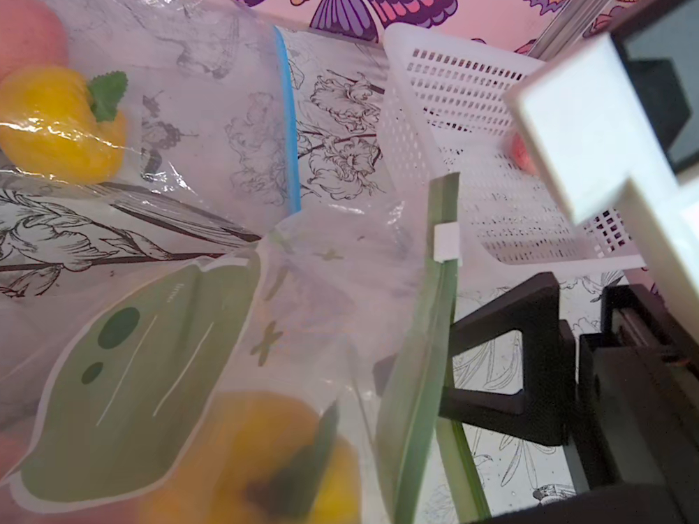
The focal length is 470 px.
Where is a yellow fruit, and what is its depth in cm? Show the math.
Location: (55, 140)
Opposite edges: (48, 177), (69, 68)
Size in pixels = sqrt((69 - 48)**2 + (177 - 68)**2) = 111 px
Physical size ~ 6.5 cm
Distance from the camera = focal length * physical size / size in pixels = 470 * 6.5 / 111 = 27.5 cm
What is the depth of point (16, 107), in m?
0.28
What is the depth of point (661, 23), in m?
0.08
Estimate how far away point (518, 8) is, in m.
0.68
